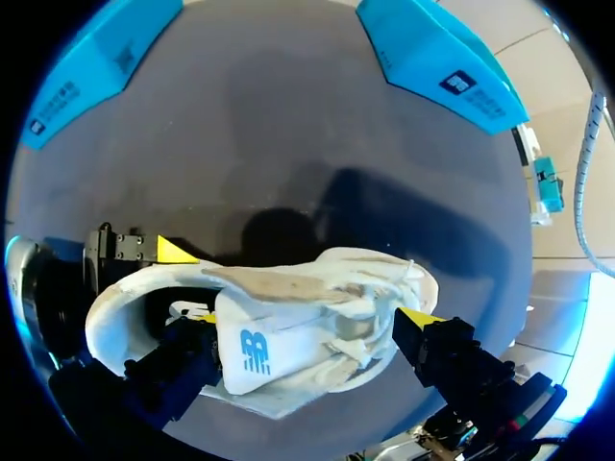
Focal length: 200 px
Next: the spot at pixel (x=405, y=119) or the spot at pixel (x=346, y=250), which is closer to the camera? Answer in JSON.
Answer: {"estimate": "spot at pixel (x=346, y=250)"}
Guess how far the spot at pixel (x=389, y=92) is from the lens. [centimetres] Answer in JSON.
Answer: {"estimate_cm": 23.5}
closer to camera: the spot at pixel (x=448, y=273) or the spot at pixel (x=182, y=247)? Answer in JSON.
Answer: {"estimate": "spot at pixel (x=182, y=247)"}
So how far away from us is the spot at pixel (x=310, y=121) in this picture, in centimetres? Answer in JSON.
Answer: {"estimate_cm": 19.9}
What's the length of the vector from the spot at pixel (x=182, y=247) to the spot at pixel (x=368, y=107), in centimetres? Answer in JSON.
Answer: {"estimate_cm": 27.2}
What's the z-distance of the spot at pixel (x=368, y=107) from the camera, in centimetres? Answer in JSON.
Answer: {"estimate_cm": 22.2}
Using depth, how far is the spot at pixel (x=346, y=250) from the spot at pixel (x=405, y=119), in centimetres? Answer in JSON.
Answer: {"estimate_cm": 21.3}
